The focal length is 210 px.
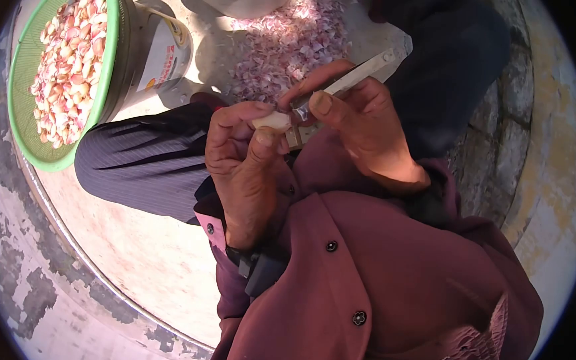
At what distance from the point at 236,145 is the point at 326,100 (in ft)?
0.32

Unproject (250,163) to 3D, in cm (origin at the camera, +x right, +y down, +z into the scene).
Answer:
(-3.1, -1.4, 16.7)

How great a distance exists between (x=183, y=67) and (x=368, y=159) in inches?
22.47

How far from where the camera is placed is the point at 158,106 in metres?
0.56

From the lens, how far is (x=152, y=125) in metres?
0.25

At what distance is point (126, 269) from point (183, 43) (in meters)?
1.54

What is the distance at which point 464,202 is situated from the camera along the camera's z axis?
107.2 cm

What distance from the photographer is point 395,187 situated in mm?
196

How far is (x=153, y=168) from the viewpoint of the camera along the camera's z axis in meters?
0.22

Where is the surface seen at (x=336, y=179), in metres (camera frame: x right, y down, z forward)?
(0.063, 0.000, 0.264)

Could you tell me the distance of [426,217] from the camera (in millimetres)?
210

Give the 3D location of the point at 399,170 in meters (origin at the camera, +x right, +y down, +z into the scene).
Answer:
(0.107, -0.008, 0.175)

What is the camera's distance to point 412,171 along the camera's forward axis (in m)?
0.18

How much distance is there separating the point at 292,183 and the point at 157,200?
0.616 ft

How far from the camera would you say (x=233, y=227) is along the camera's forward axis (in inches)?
8.09

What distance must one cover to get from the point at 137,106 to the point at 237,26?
1.472 feet

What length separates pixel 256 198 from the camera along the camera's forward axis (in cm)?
18.2
